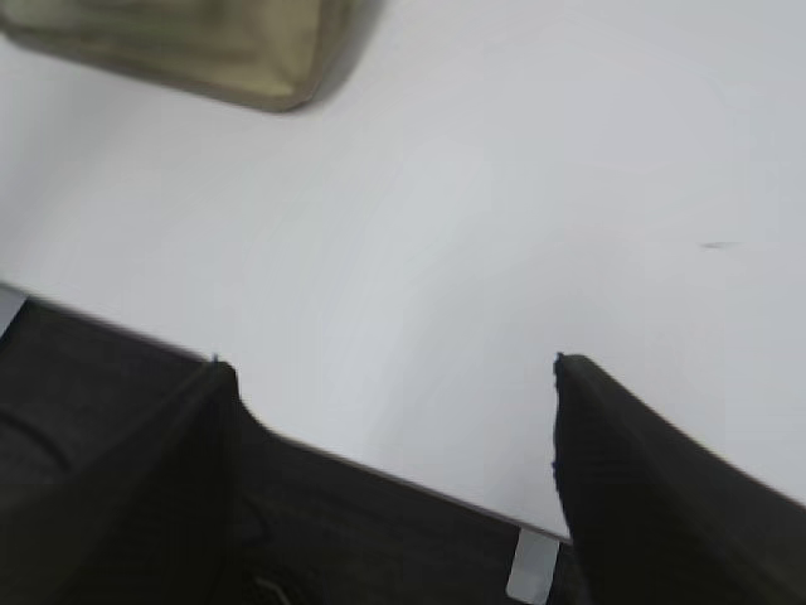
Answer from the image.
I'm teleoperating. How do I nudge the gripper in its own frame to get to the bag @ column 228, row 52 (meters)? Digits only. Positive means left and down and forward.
0.096, -0.043, 0.296

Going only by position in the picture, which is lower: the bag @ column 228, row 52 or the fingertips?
the fingertips

